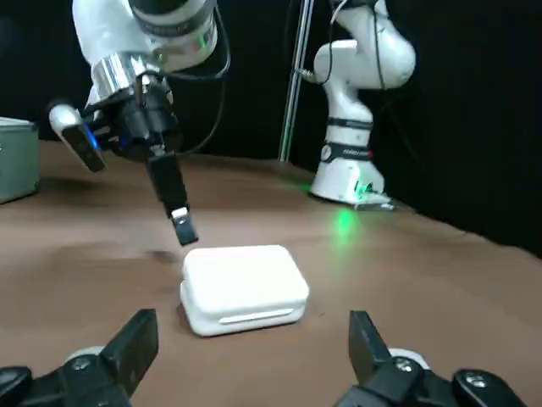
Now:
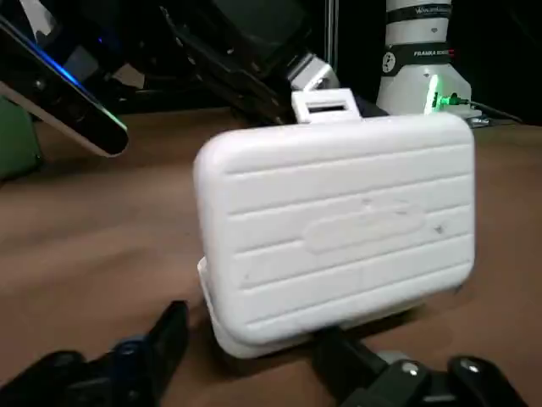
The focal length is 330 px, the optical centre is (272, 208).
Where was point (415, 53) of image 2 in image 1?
[344, 151]
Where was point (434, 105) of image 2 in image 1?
[354, 189]
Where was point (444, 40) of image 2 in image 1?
[365, 145]
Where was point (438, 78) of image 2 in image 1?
[359, 171]
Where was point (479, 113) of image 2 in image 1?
[389, 199]
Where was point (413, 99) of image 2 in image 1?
[339, 183]
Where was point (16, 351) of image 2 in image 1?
[74, 317]
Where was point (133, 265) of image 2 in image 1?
[133, 279]
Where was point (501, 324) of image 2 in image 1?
[333, 329]
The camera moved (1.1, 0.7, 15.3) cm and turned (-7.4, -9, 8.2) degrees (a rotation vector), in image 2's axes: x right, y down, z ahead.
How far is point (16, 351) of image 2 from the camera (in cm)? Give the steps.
Same point in image 1: (74, 317)
Lens distortion: small
Corrected for the turn = (74, 317) rotated by (7.4, 9, -8.2) degrees = (157, 286)
Shift in x = 157 - 16 = 141 px
Pixels from centre = 157 - 272 = -115 px
Depth = (focal length * move right - pixels from centre * move ahead) / shift = (330 * 1.1 - (-115) * 15.3) / 141 = (363 - (-1759.5)) / 141 = 2122.5 / 141 = 15.1 cm
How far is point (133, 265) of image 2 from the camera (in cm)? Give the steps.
Same point in image 1: (133, 279)
Lens distortion: small
Corrected for the turn = (133, 279) rotated by (7.4, 9, -8.2) degrees = (200, 247)
Shift in x = 200 - 133 = 67 px
Pixels from centre = 200 - 272 = -72 px
Depth = (focal length * move right - pixels from centre * move ahead) / shift = (330 * 1.1 - (-72) * 15.3) / 67 = (363 - (-1101.6)) / 67 = 1464.6 / 67 = 21.9 cm
